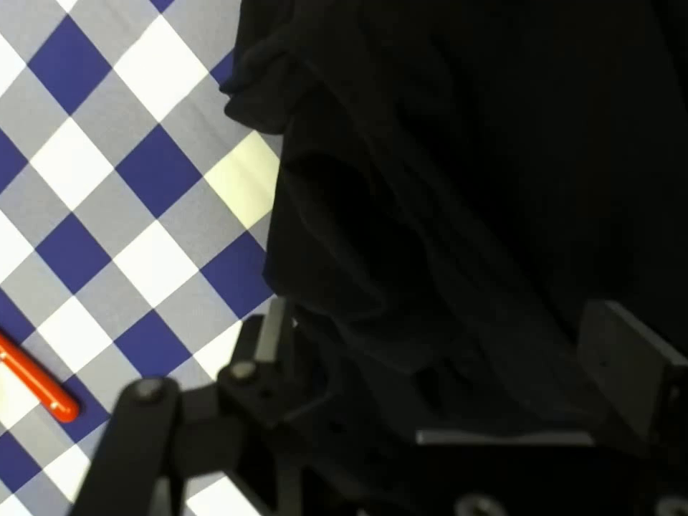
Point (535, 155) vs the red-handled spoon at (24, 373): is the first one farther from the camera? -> No
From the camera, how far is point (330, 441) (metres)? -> Roughly 0.09 meters from the viewpoint.
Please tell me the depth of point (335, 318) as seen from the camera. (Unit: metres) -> The camera is 0.24 meters from point (335, 318).
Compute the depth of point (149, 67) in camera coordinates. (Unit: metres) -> Close to 0.30 meters.
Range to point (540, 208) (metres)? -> Looks like 0.18 meters.
